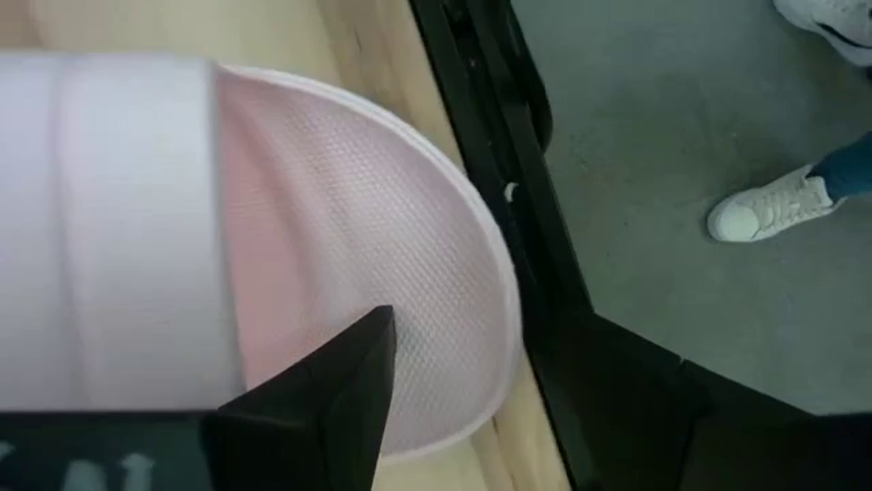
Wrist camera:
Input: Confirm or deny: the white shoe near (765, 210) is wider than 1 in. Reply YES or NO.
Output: YES.
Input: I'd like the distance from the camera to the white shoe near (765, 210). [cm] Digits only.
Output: 82
